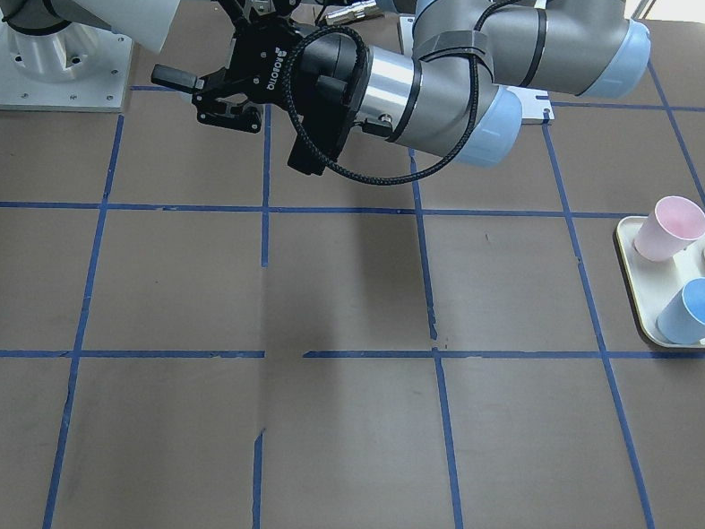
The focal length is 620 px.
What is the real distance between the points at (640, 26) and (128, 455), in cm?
73.4
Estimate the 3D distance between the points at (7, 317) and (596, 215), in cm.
89.4
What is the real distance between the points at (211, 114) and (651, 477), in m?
0.70
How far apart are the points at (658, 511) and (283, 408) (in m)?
0.48
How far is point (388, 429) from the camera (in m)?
0.81
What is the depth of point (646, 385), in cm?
85.5
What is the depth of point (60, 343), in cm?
84.4
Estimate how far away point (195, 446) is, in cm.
78.8
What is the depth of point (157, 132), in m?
1.04
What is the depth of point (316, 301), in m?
0.90
